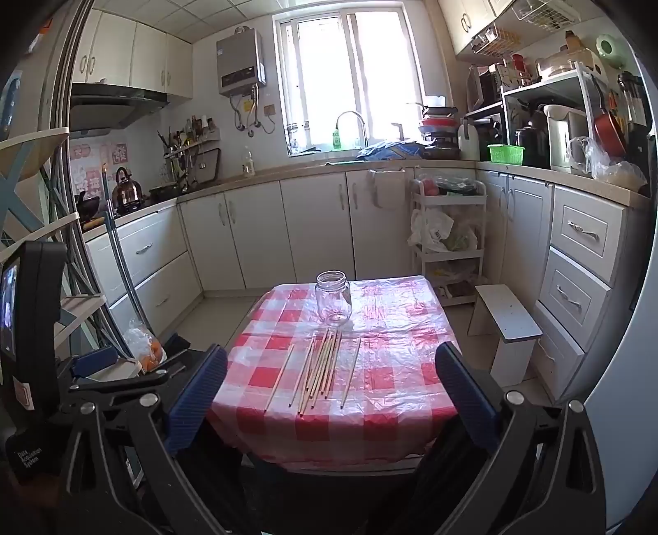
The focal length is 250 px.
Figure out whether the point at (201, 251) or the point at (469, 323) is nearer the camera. The point at (469, 323).
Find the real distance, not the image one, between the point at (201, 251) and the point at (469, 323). Close to 170.6 cm.
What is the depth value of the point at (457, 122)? Depth: 124.5 cm.
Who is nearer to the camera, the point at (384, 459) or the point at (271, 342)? That would be the point at (384, 459).
